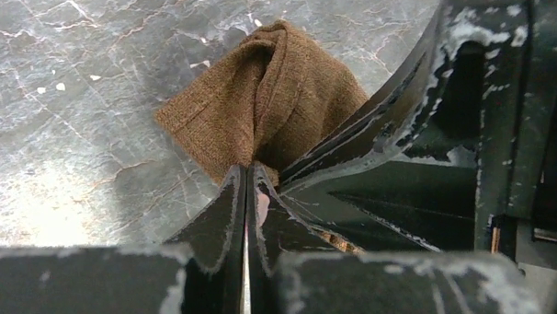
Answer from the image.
The cloth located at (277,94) lies roughly 3.3 cm from the fingertips.
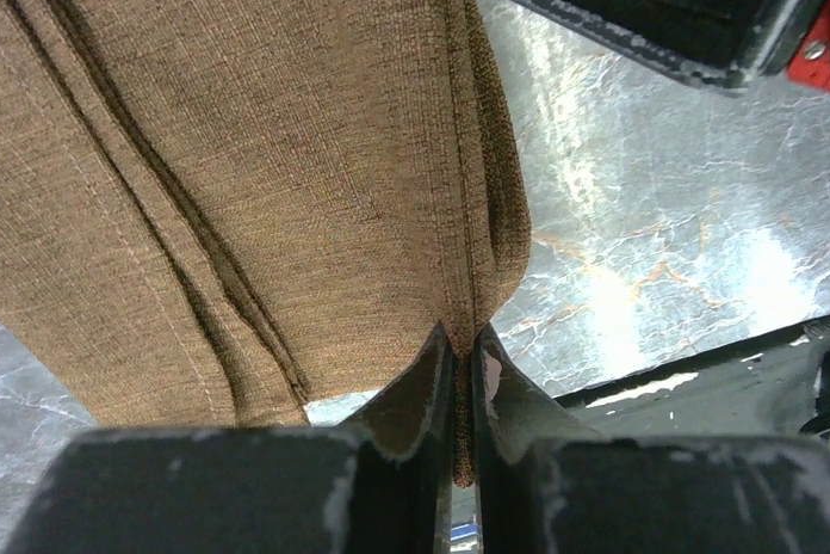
The cloth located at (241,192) lies roughly 7.5 cm from the fingertips.
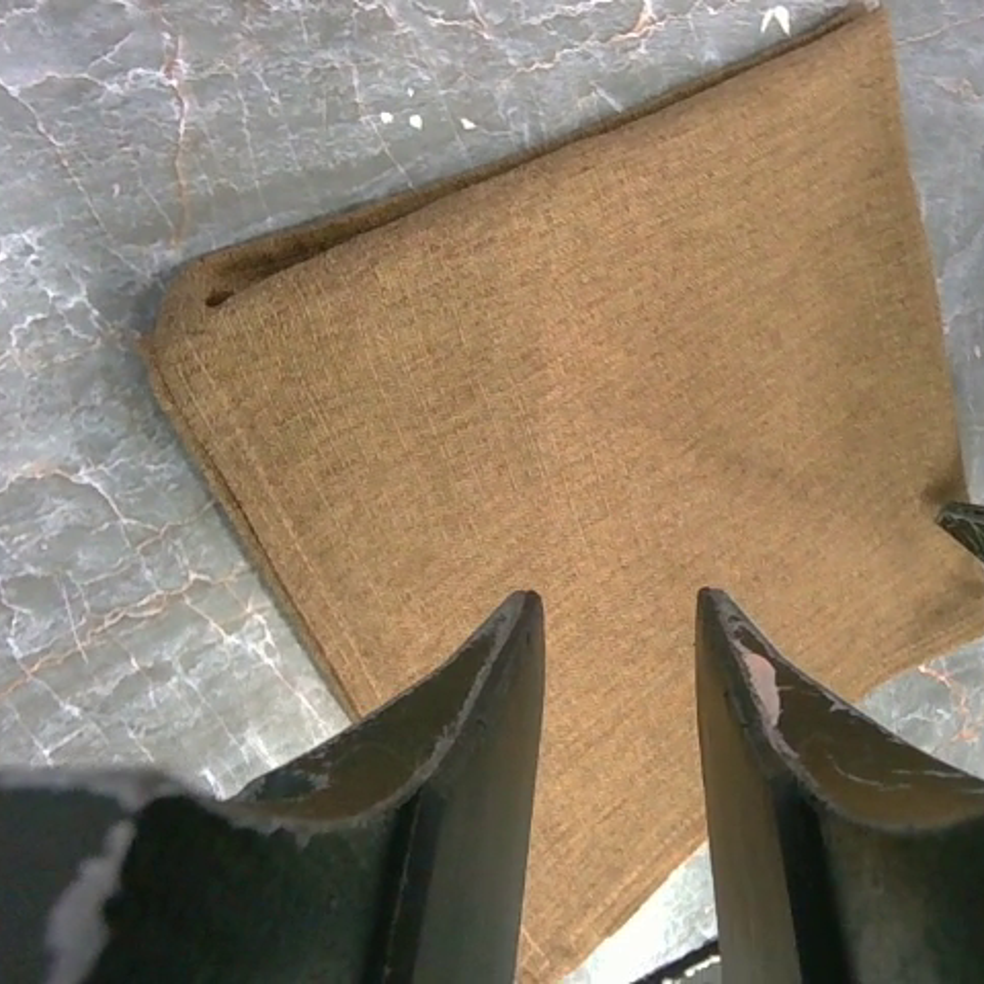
The cloth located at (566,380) lies roughly 11.3 cm from the fingertips.
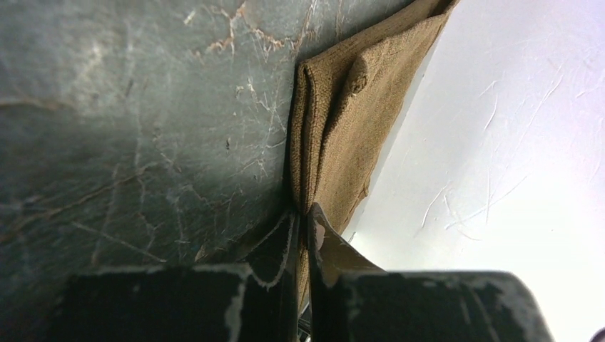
The cloth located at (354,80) lies roughly 6.7 cm from the fingertips.
